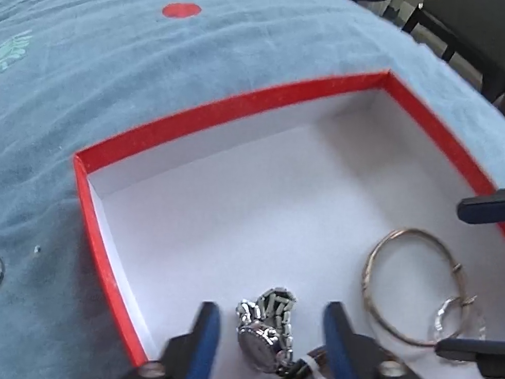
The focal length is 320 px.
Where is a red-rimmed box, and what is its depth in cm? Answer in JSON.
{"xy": [229, 200], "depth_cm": 16.4}
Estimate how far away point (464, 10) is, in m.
0.634
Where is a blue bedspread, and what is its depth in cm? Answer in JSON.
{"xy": [46, 51], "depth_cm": 21.5}
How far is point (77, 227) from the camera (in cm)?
13.6
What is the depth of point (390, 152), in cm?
20.4
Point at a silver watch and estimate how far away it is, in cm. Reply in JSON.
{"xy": [263, 321], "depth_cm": 13.1}
